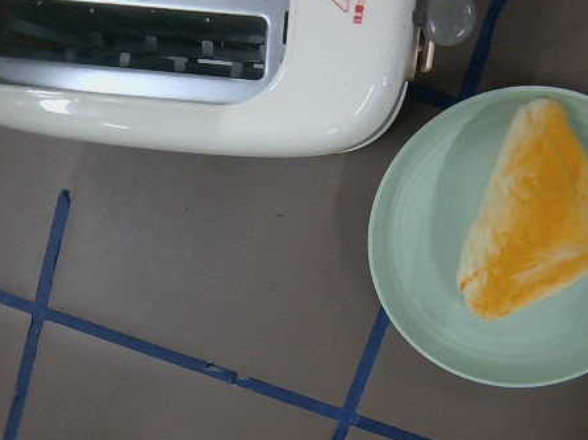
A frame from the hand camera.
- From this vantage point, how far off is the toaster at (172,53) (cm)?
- around 29.6 centimetres
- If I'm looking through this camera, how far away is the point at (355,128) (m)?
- around 0.265 metres
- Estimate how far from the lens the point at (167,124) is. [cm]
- around 27.2 centimetres
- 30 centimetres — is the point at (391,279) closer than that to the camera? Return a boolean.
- false
